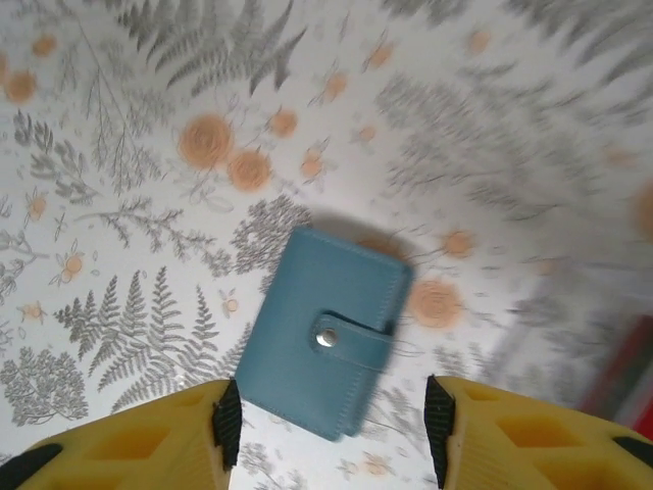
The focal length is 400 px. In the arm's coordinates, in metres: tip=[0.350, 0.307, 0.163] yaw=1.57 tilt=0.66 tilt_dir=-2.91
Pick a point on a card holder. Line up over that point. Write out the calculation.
Card holder: at (318, 347)
Where the gripper would land: (374, 356)
Offset right in the image ≈ -0.030 m
Offset up in the image ≈ 0.005 m
Image right, in the arm's axes = (cos(yaw), sin(yaw)) = (cos(1.57), sin(1.57)) = (0.001, 1.000)
Image up, in the arm's axes = (-sin(yaw), cos(yaw)) = (-1.000, 0.001)
Move = offset right × image right + offset up × image up = -0.030 × (0.001, 1.000) + 0.005 × (-1.000, 0.001) = (-0.005, -0.030) m
Target = tip + move = (0.350, 0.307) + (-0.005, -0.030) = (0.345, 0.277) m
Distance to move = √((-0.005)² + (-0.030)²) = 0.030 m
Already lined up (within 0.02 m)? 0.030 ≥ 0.02, so no
